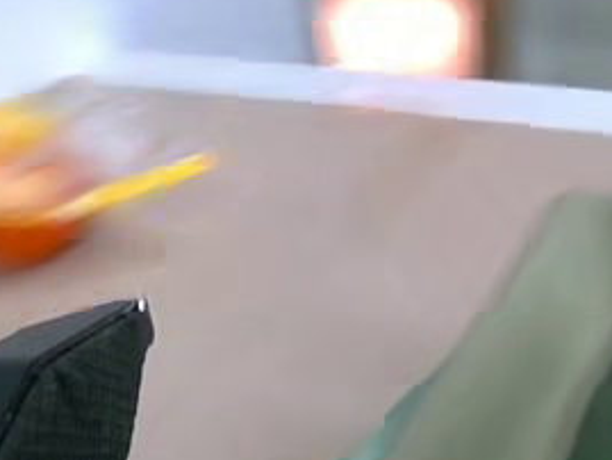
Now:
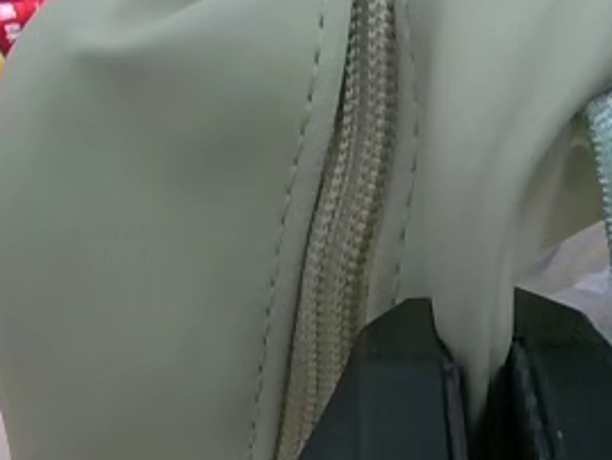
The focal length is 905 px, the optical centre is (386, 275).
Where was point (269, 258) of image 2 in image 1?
out of view
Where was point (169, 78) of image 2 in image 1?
out of view
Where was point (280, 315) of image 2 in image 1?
out of view
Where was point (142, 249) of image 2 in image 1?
out of view
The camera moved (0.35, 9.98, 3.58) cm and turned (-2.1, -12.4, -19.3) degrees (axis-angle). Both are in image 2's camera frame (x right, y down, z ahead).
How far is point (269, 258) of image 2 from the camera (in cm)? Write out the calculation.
Match in image 1: out of view, so can't triangulate
Depth ~ 10.9 cm
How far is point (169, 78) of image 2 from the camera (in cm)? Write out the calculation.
Match in image 1: out of view, so can't triangulate
Depth ~ 10.9 cm
